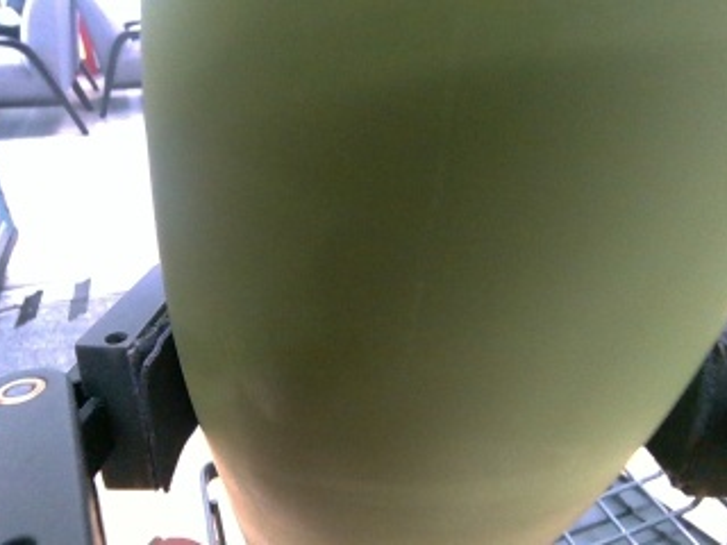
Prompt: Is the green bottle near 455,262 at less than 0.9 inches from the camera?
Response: nope

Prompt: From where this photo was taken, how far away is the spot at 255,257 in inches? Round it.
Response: approx. 2 inches

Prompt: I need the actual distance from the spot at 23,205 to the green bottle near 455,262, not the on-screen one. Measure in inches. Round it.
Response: approx. 97 inches

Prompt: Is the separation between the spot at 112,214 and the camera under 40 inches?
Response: nope

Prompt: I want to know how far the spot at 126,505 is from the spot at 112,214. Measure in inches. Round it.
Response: approx. 78 inches

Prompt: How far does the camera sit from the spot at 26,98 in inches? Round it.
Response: approx. 105 inches

